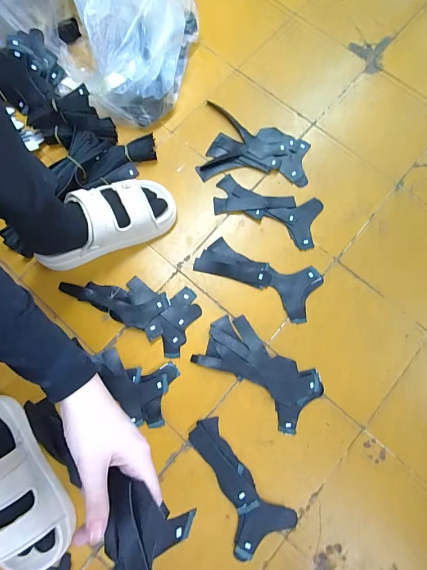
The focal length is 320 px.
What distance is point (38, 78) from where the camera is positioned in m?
0.59

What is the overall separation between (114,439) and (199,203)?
0.43 meters

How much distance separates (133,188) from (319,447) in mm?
515

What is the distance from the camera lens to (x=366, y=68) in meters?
0.64

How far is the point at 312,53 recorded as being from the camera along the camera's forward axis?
64.6cm

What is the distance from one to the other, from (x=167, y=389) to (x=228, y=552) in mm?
246

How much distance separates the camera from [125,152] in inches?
23.09

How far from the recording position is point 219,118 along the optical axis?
2.028 ft

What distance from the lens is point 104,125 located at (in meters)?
0.59

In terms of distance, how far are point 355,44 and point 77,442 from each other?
2.739 feet

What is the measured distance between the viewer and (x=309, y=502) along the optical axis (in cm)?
48.1

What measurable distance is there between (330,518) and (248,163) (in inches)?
23.77

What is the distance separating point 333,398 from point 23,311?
45.8 cm

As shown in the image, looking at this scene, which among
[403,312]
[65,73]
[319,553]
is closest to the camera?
[319,553]

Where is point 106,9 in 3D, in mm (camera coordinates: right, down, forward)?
(-168, -433, 496)

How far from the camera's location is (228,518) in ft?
1.55

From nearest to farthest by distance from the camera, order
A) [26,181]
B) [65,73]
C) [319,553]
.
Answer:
1. [26,181]
2. [319,553]
3. [65,73]

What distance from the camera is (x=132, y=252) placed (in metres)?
0.57

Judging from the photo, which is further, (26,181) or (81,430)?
(26,181)

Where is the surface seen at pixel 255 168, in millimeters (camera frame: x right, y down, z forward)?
(80, -221, 598)

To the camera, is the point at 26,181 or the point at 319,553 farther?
the point at 319,553

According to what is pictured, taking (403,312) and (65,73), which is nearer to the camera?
(403,312)

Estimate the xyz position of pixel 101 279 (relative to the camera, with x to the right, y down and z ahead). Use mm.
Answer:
(-197, -9, 558)
